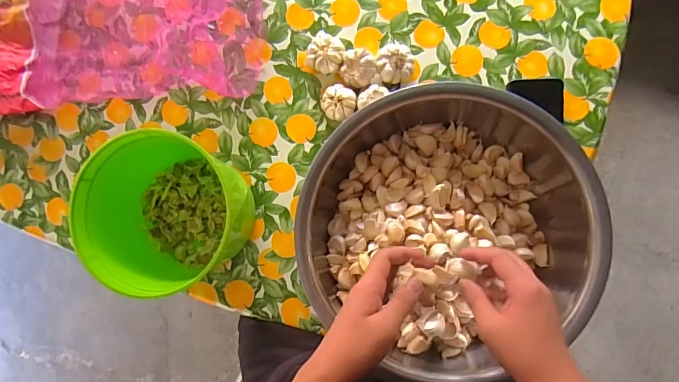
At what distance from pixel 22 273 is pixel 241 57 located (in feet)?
4.33

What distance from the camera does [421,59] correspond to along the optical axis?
661 mm

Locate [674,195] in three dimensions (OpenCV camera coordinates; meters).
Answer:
(0.999, 0.012, 1.261)

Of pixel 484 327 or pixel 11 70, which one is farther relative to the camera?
pixel 11 70

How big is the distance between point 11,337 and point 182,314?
0.63m

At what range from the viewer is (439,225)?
56.3 cm

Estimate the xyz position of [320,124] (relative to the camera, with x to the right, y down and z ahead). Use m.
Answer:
(-0.030, -0.106, 0.673)

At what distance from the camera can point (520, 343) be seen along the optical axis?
397mm

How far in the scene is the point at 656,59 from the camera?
4.140 ft

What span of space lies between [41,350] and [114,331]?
26.5 centimetres

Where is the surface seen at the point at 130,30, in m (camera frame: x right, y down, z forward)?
(-0.359, -0.274, 0.725)

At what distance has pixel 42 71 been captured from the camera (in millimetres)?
704

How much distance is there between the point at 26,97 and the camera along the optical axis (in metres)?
0.68

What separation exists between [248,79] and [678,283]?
1345mm

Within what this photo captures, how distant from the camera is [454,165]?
59.9cm

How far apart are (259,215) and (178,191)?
13.1 cm

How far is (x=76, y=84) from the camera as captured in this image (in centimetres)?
71.7

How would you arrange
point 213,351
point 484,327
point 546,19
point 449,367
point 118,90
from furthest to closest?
point 213,351 > point 118,90 > point 546,19 > point 449,367 > point 484,327

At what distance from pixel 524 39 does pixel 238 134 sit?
0.47m

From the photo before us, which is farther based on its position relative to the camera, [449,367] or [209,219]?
[209,219]

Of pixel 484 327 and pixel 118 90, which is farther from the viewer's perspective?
pixel 118 90

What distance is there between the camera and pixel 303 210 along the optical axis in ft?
1.81

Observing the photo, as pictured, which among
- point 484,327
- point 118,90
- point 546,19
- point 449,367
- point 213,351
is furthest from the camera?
point 213,351
